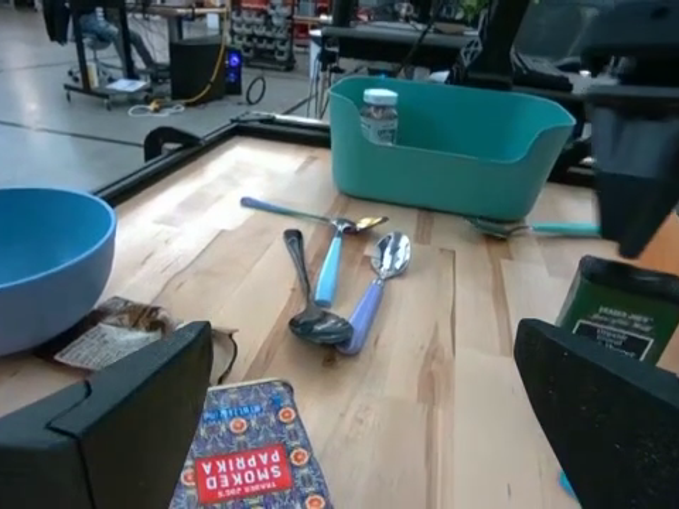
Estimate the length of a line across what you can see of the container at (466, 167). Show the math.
Real size: about 23.3 cm
Edges: (331, 129), (553, 163)
Size in pixels = sqrt((553 - 331)^2 + (163 - 129)^2) = 225 px
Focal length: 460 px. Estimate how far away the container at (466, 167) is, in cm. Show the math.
Distance from the camera = focal length * real size / size in pixels = 460 * 23.3 / 225 = 47.6 cm
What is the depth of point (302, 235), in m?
0.465
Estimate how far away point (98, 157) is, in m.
3.320
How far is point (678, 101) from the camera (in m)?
0.211
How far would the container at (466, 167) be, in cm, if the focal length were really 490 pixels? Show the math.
Distance from the camera = focal length * real size / size in pixels = 490 * 23.3 / 225 = 50.7 cm
